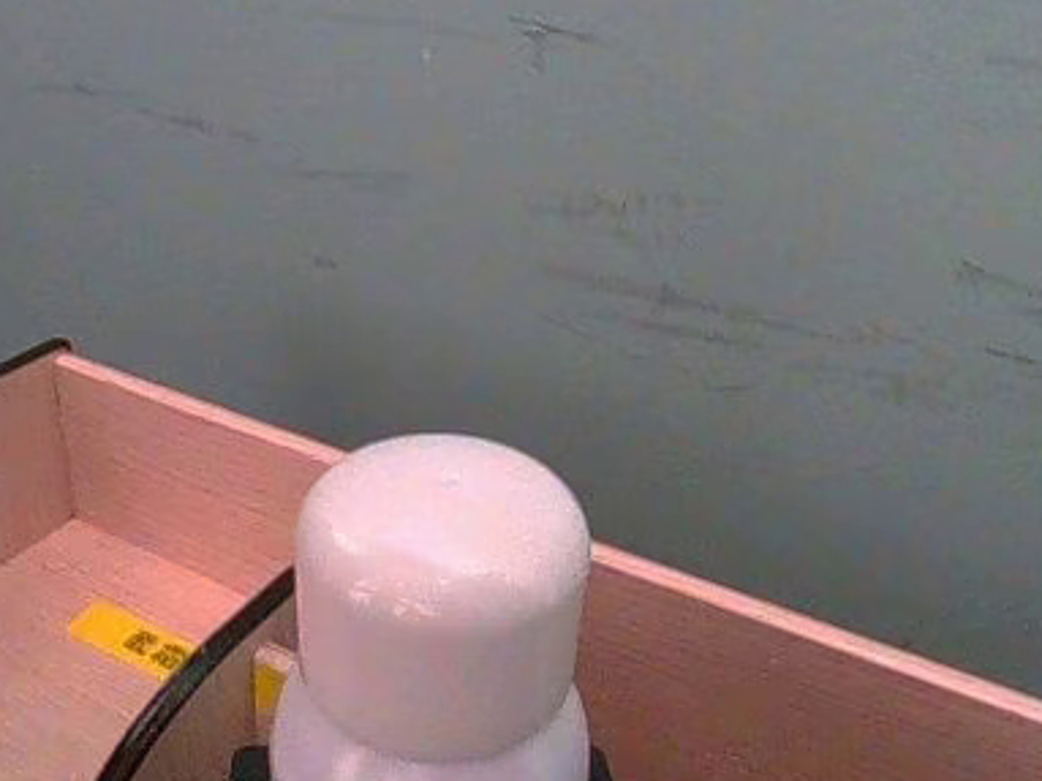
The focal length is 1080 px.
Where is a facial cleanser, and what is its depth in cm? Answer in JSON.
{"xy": [431, 692], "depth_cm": 11.4}
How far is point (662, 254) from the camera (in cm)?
26.6
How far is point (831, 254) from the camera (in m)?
0.242
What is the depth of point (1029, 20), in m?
0.201
